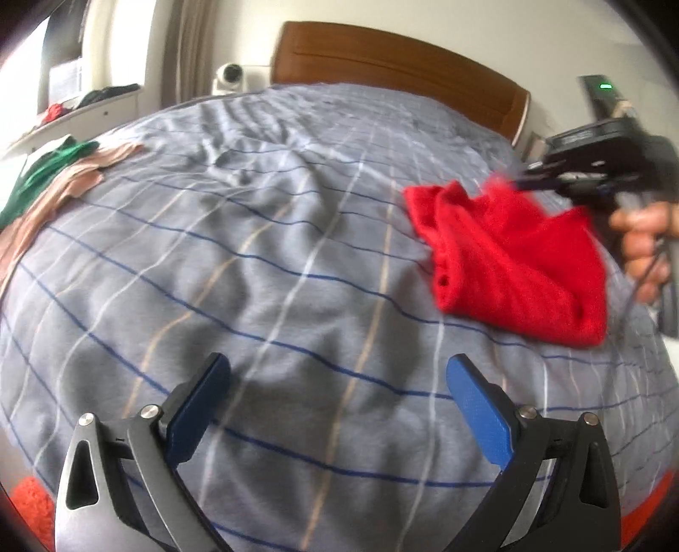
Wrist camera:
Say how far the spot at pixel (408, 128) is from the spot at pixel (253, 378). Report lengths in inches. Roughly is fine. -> 42 in.
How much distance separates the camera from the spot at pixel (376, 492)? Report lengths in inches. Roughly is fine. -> 3 in.
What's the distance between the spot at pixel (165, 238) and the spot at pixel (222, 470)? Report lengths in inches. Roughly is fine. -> 6 in.
